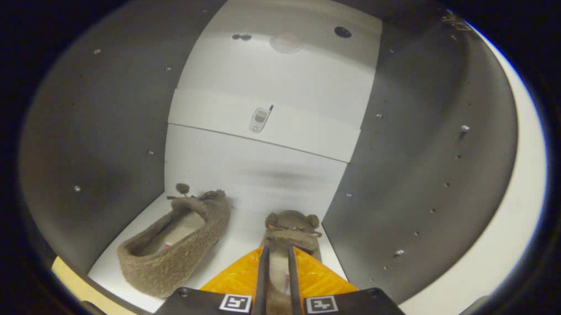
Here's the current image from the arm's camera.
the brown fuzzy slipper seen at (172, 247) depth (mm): 116
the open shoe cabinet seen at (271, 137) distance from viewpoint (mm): 311
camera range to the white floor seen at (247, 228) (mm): 278
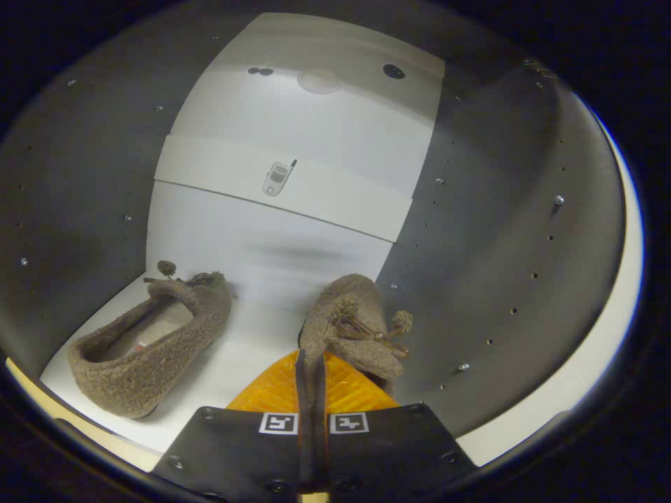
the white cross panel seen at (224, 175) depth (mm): 249
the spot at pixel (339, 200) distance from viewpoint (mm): 290
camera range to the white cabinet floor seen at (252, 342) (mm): 226
